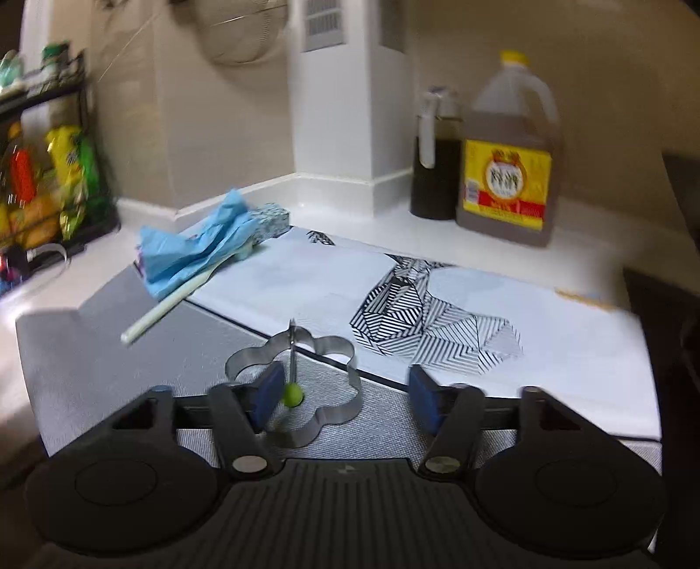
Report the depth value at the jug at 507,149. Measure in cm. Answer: That's 34.5 centimetres.
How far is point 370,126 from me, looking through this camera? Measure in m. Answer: The depth is 0.418 metres.
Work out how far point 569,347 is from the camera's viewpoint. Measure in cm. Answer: Close to 18.6 centimetres.
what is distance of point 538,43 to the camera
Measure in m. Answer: 0.321 metres from the camera.
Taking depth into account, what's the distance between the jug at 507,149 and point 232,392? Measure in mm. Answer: About 402 millimetres.
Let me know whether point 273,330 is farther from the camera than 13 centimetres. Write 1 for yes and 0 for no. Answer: 1
